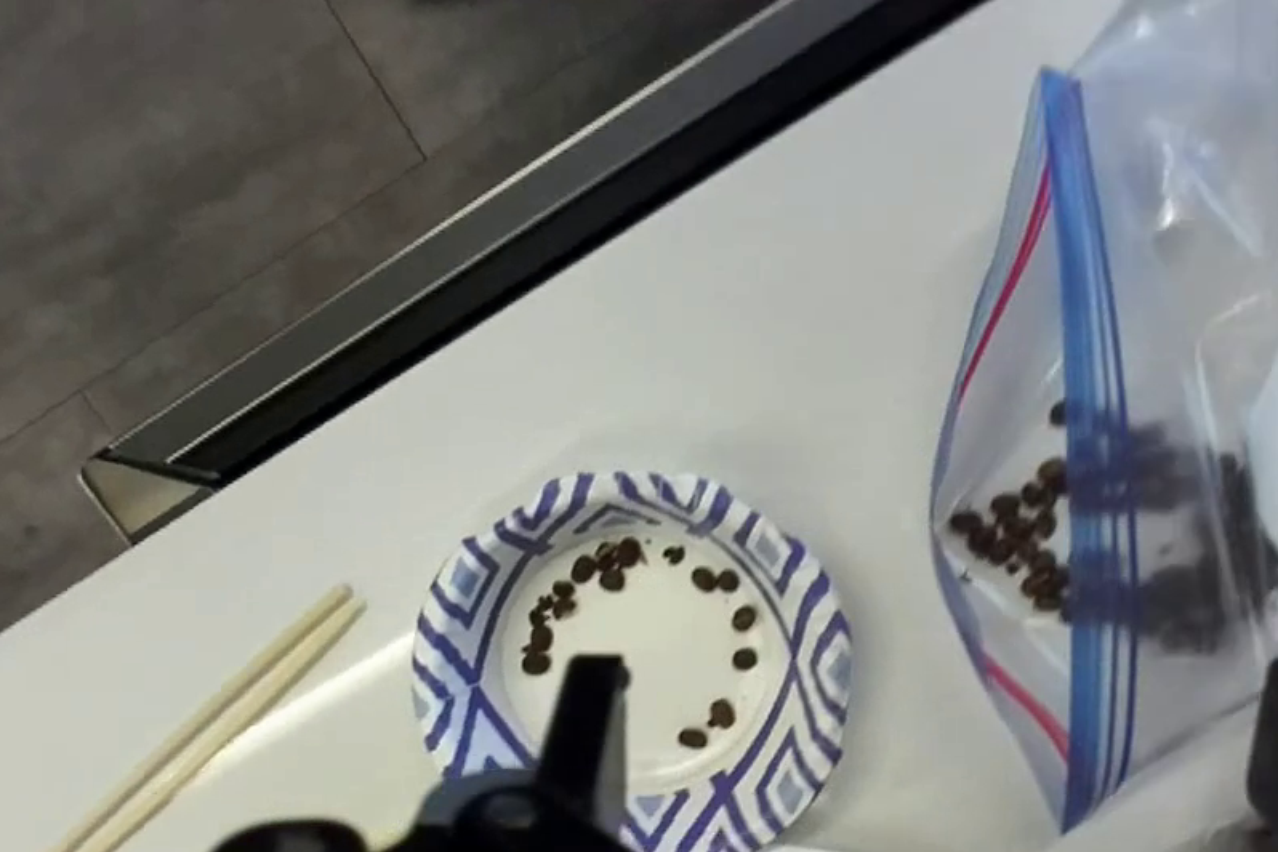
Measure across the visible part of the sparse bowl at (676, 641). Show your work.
Real span: about 14.5 cm
Edges: (441, 568), (841, 737)
Apparent span = sqrt((841 - 441)^2 + (737 - 568)^2) = 434 px
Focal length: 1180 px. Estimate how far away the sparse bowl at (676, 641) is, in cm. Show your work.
Depth = focal length * real span / apparent span = 1180 * 14.5 / 434 = 39.4 cm
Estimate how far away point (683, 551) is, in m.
0.42
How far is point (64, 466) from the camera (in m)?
1.34
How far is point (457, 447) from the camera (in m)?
0.41
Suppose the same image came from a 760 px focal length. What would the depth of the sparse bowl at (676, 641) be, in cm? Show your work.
Depth = focal length * real span / apparent span = 760 * 14.5 / 434 = 25.4 cm
